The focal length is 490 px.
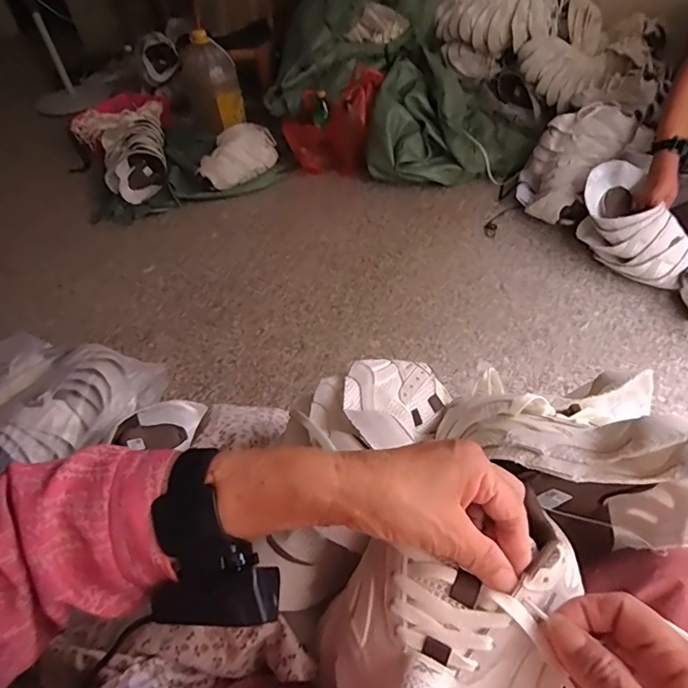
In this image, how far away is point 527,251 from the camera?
52.32 inches

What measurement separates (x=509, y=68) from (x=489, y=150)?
1.121ft

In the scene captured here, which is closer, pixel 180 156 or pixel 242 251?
pixel 242 251

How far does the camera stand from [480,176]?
1574 millimetres

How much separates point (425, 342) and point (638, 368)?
442 mm

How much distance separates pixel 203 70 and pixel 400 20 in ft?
2.242

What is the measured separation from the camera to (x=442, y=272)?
4.224 ft

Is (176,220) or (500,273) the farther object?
(176,220)

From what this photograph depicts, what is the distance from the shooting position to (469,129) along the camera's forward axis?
1573 mm

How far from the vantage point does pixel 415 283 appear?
1.274 m

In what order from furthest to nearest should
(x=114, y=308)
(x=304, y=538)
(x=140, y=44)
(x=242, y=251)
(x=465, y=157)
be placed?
(x=140, y=44) → (x=465, y=157) → (x=242, y=251) → (x=114, y=308) → (x=304, y=538)

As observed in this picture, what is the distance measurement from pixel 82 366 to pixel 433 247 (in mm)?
906

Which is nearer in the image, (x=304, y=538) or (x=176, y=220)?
(x=304, y=538)

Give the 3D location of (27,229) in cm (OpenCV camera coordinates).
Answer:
(-83.5, -30.3, 130.2)

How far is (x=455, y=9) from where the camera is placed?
1624 mm

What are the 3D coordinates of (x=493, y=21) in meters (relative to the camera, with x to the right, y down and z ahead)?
(0.477, -1.025, 1.570)

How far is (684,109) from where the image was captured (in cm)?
110.5

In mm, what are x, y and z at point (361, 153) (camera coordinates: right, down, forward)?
(57, -619, 1605)

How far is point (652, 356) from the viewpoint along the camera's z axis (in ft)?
3.430

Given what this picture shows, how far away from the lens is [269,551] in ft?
1.253

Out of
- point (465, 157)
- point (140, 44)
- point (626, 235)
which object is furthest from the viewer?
point (140, 44)

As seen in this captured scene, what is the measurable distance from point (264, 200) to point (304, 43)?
0.540 metres

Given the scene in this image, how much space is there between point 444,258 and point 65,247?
1.006 m
